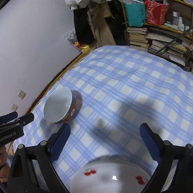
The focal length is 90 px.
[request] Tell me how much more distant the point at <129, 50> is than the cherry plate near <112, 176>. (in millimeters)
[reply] It's 214 millimetres farther away.
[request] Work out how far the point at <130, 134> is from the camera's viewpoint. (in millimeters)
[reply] The depth is 185 millimetres.
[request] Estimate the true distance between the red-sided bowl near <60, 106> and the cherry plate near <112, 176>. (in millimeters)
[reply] That's roughly 252 millimetres.
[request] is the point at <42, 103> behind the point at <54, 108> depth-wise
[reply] Yes.
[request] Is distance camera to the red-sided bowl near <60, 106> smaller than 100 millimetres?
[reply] No.
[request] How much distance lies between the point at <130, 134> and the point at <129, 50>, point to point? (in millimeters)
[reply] I'd say 350 millimetres.
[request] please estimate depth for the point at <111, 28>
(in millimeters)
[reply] About 785 millimetres.
